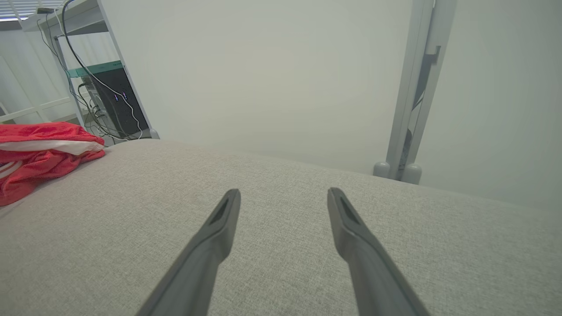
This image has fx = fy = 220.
As the crow flies, the garment at (39, 154) to the metal post at (411, 110) is 0.723 metres.
Relative to the point at (203, 283), the metal post at (411, 110) is further back by 0.417 metres.
In terms of distance to the camera, between the point at (385, 154) and the garment at (39, 154) the larger belongs to the point at (385, 154).
Along the camera's viewing axis, the point at (240, 95) is 0.666 metres out.
The camera's distance to the point at (444, 137) comes out to 0.480 metres.
The distance from the camera to the point at (381, 148) is 0.551 metres.
From the lens, the point at (132, 113) is about 1.619 metres away.
The camera is separated from the point at (503, 121) by 0.410 metres.
